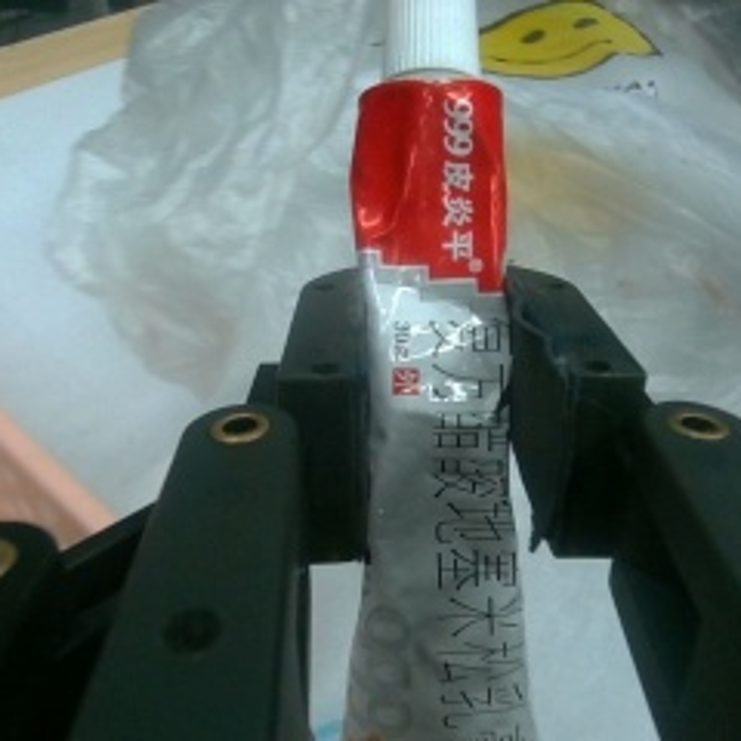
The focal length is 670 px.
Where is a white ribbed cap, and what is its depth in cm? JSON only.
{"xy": [433, 44], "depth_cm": 8.9}
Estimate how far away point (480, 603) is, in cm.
9.2
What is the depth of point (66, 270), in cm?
29.7
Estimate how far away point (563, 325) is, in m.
0.09
